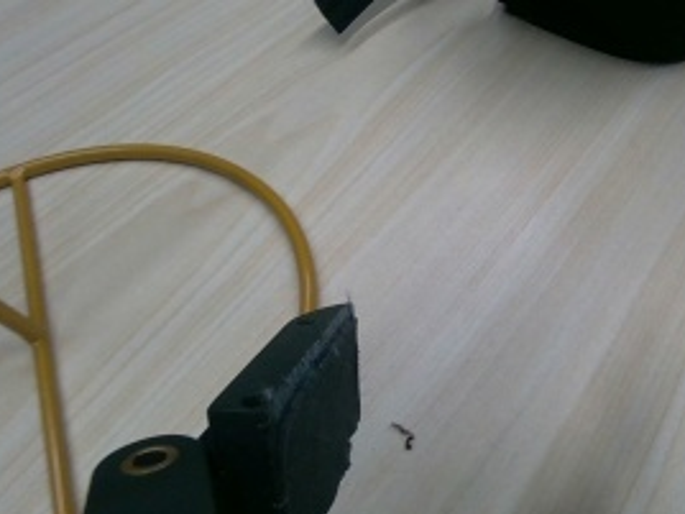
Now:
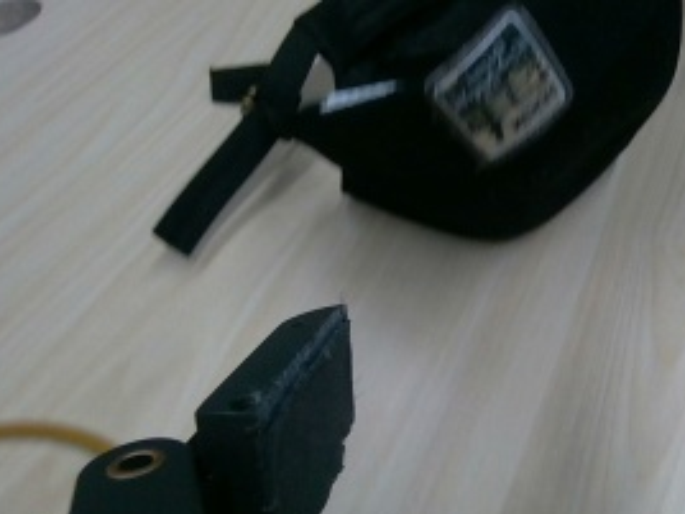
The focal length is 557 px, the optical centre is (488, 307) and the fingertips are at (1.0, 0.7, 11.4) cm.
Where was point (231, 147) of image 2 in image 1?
out of view
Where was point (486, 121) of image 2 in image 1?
out of view
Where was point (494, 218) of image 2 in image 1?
[669, 35]
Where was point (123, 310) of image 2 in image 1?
[271, 75]
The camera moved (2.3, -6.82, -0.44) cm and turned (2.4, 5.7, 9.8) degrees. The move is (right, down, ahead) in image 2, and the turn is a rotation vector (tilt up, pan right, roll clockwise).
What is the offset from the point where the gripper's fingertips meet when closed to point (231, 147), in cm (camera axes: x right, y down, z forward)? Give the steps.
In image 1: out of view, so can't triangulate
Estimated depth ~ 23.6 cm
Right of the camera ~ -11.0 cm
Down from the camera ~ -6.9 cm
From the fingertips = (right, down, depth) - fingertips = (-11.0, -6.9, 23.6) - (1.0, 0.7, 11.4) = (-12.0, -7.6, 12.2) cm
Between the fingers? no
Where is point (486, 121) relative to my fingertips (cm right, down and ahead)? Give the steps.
In image 1: out of view, so can't triangulate
Estimated depth ~ 15.3 cm
Right of the camera = (x - centre x) * depth / focal length = (486 - 488) * 15.3 / 557 = -0.1 cm
Down from the camera = (y - centre y) * depth / focal length = (121 - 307) * 15.3 / 557 = -5.1 cm
From the fingertips = (right, down, depth) - fingertips = (-0.1, -5.1, 15.3) - (1.0, 0.7, 11.4) = (-1.1, -5.8, 3.9) cm
Between the fingers? no
